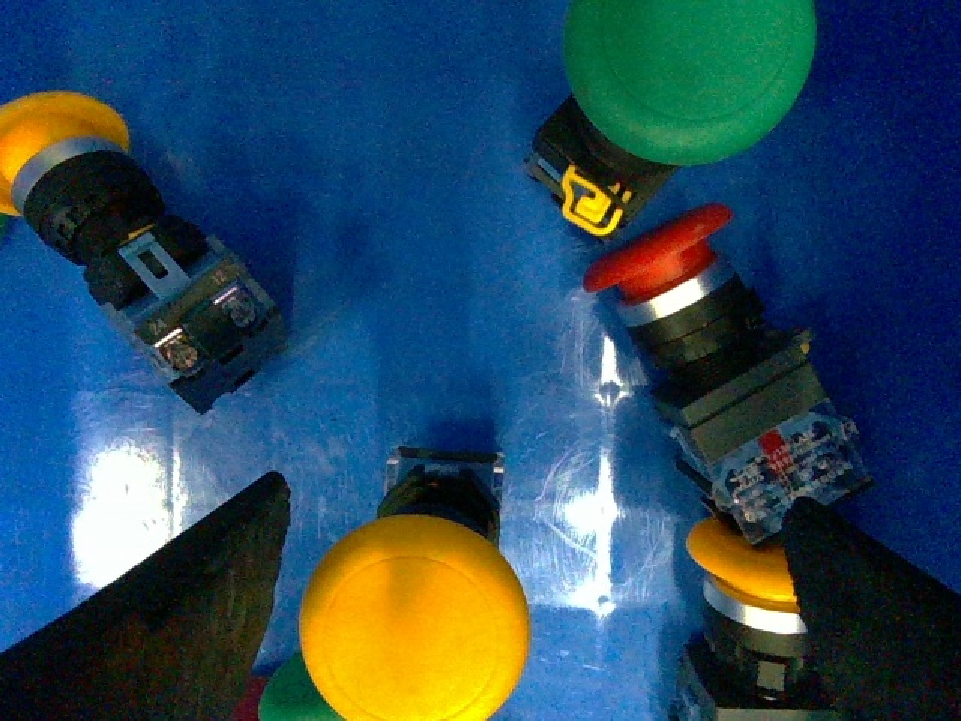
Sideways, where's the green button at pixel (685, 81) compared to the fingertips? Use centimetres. The TCP must translate sideways to align with the green button at pixel (685, 81), by 2.2 centimetres to the right.
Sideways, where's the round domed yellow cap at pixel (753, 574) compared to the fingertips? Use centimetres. The TCP must translate sideways to align with the round domed yellow cap at pixel (753, 574), by 5.3 centimetres to the right.
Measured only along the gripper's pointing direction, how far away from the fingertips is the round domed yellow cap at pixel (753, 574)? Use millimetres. In the pointing direction, the distance still to close between the jaws and the round domed yellow cap at pixel (753, 574) is 16 millimetres.
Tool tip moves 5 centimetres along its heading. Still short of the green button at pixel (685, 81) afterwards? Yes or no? No.
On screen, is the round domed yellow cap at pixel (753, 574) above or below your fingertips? In the photo, the round domed yellow cap at pixel (753, 574) is below the fingertips.
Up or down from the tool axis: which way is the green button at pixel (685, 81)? To aim directly at the green button at pixel (685, 81), the end effector must shift, in its own frame, up.
